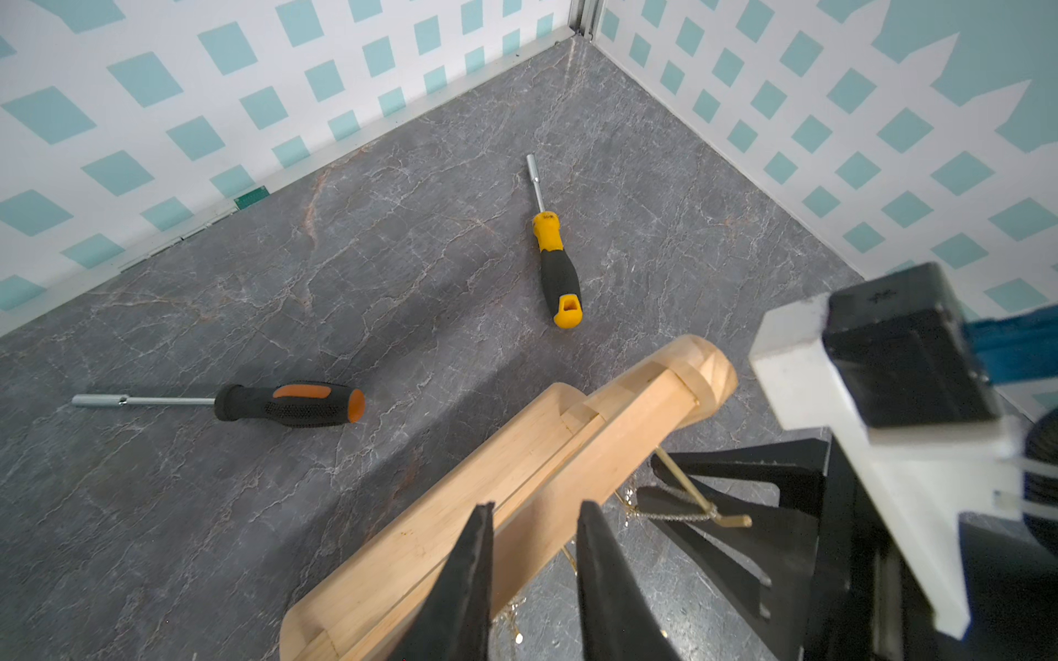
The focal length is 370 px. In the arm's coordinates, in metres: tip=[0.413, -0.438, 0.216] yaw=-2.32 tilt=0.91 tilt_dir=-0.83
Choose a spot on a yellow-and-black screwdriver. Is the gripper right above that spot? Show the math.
Yellow-and-black screwdriver: at (560, 281)
Spot straight below the gripper: (528, 526)
Error right in the image ~ 0.040 m
Error up in the image ~ 0.171 m
Image right, in the arm's axes = (cos(yaw), sin(yaw)) = (cos(-2.32), sin(-2.32)) = (-0.681, -0.732)
Image up, in the arm's axes = (-sin(yaw), cos(yaw)) = (0.732, -0.681)
Move = error right * image right + error up * image up = 0.040 * (-0.681, -0.732) + 0.171 * (0.732, -0.681) = (0.098, -0.146) m
New position = tip + move = (0.413, -0.438) + (0.098, -0.146) = (0.511, -0.584) m
Length of the move = sqrt(0.098**2 + (-0.146)**2) = 0.176 m
Lined up (within 0.02 m)? 0.176 >= 0.02, so no
